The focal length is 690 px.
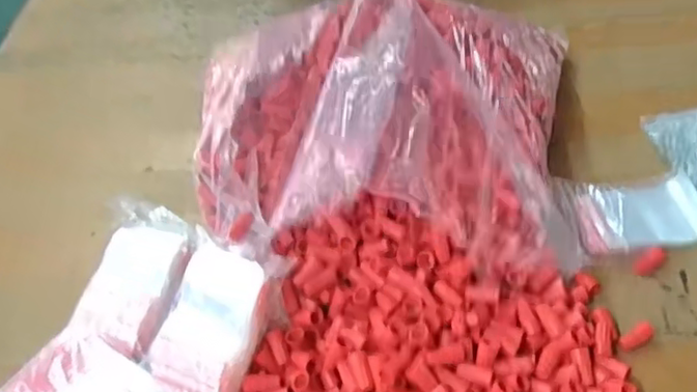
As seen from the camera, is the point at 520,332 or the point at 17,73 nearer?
the point at 520,332

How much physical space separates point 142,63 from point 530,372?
0.472 m

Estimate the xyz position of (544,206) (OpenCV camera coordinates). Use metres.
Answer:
(0.134, 0.007, 0.461)

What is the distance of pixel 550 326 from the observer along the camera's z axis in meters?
0.415

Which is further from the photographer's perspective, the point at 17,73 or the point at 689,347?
the point at 17,73

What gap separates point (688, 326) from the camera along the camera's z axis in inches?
16.76

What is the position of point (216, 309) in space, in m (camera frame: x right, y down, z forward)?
(-0.077, 0.067, 0.418)

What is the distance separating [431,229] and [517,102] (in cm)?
12.3

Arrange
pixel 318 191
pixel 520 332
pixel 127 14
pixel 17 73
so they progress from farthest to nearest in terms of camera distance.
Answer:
pixel 127 14
pixel 17 73
pixel 318 191
pixel 520 332

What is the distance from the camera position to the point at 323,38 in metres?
0.526

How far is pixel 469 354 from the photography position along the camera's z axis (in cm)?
40.2

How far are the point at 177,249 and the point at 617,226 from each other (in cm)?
30.7

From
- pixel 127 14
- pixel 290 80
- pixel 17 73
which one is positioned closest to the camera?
pixel 290 80

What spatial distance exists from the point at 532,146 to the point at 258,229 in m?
0.200

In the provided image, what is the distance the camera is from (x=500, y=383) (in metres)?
0.386

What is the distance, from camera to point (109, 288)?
1.596 feet

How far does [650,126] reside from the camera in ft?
1.726

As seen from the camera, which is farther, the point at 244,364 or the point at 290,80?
the point at 290,80

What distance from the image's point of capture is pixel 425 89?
0.509 meters

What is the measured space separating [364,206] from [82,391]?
0.680 ft

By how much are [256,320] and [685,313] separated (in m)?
0.276

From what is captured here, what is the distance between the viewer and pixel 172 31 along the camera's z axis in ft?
2.366

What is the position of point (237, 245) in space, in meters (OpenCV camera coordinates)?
(-0.070, 0.031, 0.452)
